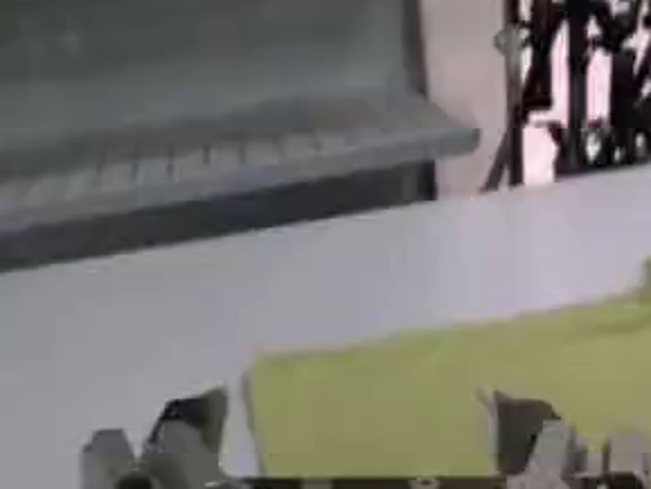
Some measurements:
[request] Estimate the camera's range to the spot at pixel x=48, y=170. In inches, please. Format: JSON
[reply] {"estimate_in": 48.7}
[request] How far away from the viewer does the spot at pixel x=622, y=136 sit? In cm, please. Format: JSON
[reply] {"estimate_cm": 124.3}
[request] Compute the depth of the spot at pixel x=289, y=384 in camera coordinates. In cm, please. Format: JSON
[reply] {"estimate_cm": 44.5}
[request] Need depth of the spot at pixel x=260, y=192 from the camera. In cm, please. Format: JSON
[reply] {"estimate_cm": 146.7}
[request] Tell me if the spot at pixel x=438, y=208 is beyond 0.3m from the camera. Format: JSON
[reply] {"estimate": true}
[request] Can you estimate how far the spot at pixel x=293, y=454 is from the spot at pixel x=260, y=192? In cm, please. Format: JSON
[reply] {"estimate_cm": 110.9}
